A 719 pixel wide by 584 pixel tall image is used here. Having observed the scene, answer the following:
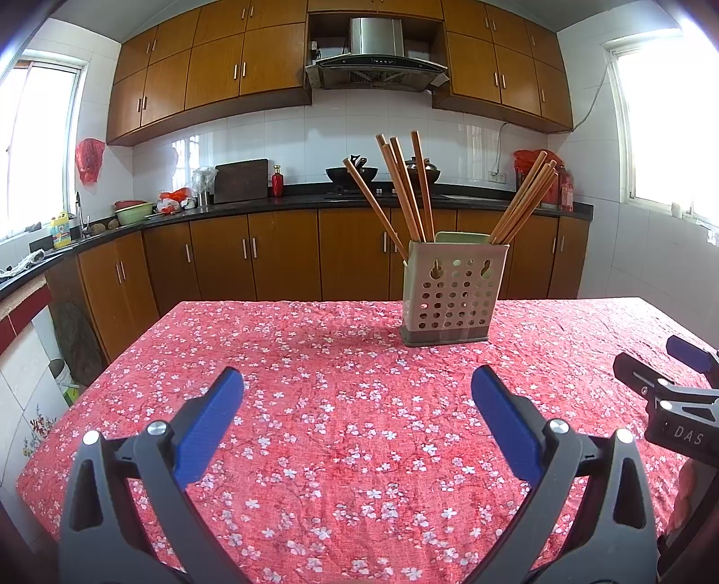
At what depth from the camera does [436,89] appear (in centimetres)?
150.6

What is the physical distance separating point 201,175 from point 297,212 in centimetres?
95.7

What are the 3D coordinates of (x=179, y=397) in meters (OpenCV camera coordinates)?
(-0.200, 0.117, 0.246)

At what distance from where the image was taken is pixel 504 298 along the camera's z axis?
63.76 inches

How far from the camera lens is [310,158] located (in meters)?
1.75

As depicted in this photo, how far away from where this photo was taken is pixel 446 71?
1269mm

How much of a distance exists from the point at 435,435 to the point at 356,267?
4.246ft

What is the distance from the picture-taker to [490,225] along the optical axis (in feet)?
4.71

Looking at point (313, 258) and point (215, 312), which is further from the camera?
point (313, 258)

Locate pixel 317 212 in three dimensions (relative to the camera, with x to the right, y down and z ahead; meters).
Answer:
(-0.212, -0.414, 1.360)

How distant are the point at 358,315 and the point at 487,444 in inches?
11.35

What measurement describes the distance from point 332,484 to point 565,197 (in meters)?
2.15

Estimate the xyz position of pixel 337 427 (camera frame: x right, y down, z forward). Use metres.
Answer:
(-0.020, 0.123, 0.232)

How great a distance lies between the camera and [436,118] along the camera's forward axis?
5.526 ft

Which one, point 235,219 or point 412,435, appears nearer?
point 412,435

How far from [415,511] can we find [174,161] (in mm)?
2443

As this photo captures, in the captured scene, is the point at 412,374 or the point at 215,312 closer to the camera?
the point at 412,374

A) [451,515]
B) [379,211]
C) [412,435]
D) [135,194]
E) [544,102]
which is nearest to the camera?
[451,515]

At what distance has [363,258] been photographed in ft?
4.81

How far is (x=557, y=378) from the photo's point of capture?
0.881 feet

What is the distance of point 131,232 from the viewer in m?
1.20

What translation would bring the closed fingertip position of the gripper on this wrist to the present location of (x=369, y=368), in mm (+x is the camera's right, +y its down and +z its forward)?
(13, 53, 188)

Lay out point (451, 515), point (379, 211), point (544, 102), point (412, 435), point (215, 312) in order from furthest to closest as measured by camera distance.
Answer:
1. point (544, 102)
2. point (215, 312)
3. point (379, 211)
4. point (412, 435)
5. point (451, 515)

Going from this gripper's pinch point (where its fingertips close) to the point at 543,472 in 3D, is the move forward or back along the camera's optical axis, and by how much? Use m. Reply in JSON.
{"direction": "back", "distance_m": 0.083}

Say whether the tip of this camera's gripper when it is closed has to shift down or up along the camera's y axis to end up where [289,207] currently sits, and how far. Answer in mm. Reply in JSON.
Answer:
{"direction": "up", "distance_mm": 473}

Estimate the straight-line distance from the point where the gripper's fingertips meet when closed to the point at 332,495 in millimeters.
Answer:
122

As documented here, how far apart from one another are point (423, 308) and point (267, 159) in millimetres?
1811
